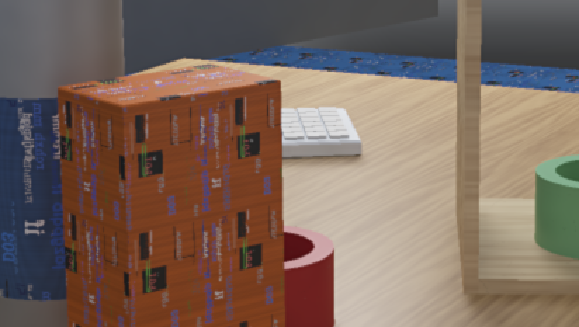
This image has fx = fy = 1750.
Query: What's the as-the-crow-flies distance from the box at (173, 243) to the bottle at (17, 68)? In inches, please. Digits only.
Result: 5.6
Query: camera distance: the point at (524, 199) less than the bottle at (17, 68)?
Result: No.
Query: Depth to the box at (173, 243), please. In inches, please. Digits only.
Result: 34.8
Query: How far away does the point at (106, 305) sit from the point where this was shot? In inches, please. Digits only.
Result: 35.2
